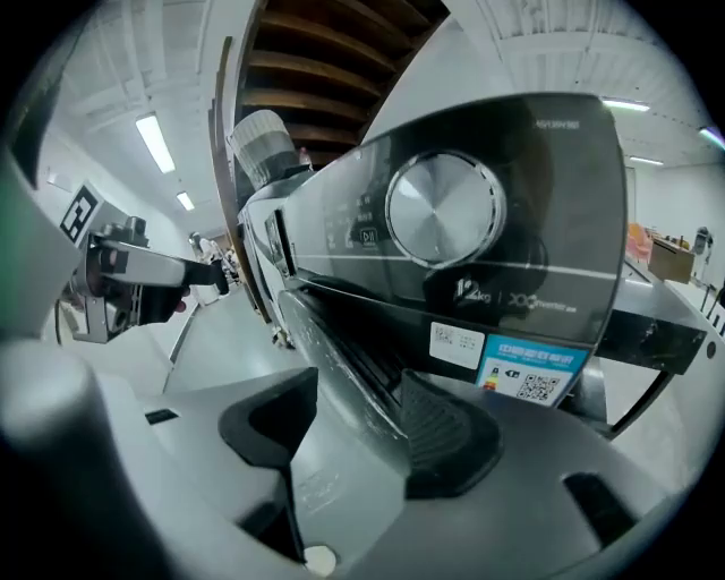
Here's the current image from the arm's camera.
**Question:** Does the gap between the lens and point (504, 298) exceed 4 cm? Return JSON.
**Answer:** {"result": true}

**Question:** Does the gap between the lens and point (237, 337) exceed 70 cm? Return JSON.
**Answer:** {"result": true}

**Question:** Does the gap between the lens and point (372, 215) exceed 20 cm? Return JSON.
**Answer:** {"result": false}

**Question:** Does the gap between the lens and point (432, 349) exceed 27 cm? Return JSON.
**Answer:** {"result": false}

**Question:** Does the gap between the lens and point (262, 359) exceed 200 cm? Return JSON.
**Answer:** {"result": false}

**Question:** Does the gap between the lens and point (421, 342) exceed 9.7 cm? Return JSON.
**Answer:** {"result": true}

